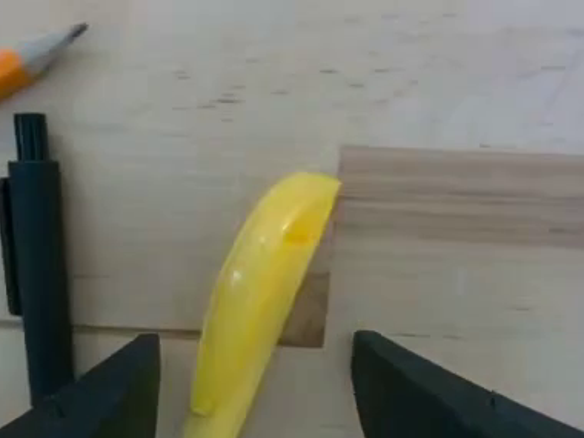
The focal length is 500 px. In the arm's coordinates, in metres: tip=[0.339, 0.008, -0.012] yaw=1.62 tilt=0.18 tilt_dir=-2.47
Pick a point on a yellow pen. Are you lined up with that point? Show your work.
Yellow pen: pixel (246, 317)
Spot straight below the gripper: (269, 360)
Offset right in the picture: about -0.004 m
Offset up in the picture: about 0.013 m
Picture right, in the arm's axes = (cos(yaw), sin(yaw)) = (cos(1.62), sin(1.62)) = (-0.049, 0.999)
Picture up, in the arm's axes = (-sin(yaw), cos(yaw)) = (-0.999, -0.049)
Move = offset right * picture right + offset up * picture up = -0.004 * (-0.049, 0.999) + 0.013 * (-0.999, -0.049) = (-0.013, -0.005) m
Goal = tip + move = (0.339, 0.008) + (-0.013, -0.005) = (0.326, 0.003) m
Length of the move = sqrt((-0.013)^2 + (-0.005)^2) = 0.014 m
Lined up (within 0.02 m)? 0.014 < 0.02, so yes
